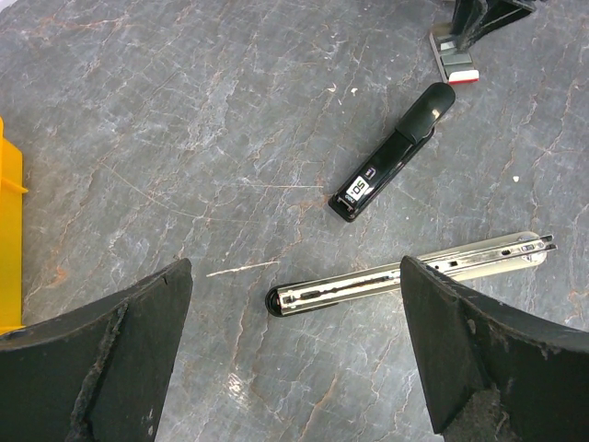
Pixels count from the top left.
### Along the line the hand is pointing, how far ahead of the fingertips does the long silver bar at x=525, y=249 lie? A rough figure will do. Answer in a sentence.
The approach-axis offset between the TCP and the long silver bar at x=525, y=249 is 12 cm.

### With respect to the gripper, is the long silver bar at x=525, y=249 located on the left or on the right? Answer in a sentence.
Compared with the jaws, the long silver bar at x=525, y=249 is off to the right.

